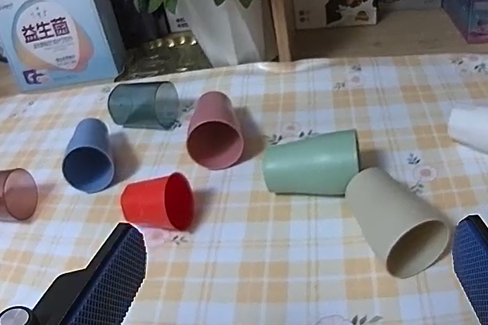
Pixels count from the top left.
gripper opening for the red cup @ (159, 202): 5.7 cm
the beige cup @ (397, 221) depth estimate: 37.2 cm
